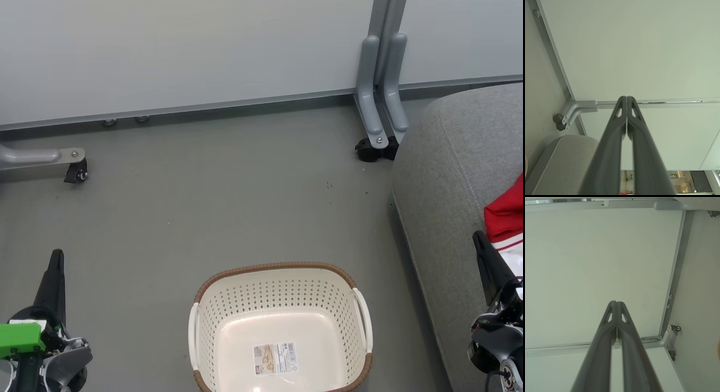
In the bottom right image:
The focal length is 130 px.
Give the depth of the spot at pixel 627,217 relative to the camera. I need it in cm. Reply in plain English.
The camera sees the spot at pixel 627,217 at a depth of 68.8 centimeters.
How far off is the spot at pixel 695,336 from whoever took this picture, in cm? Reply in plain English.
The depth of the spot at pixel 695,336 is 80.4 centimeters.
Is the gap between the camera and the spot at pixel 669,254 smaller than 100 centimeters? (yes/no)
Yes
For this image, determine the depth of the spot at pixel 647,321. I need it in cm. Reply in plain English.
The spot at pixel 647,321 has a depth from the camera of 106.7 centimeters.
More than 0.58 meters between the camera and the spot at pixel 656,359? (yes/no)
Yes
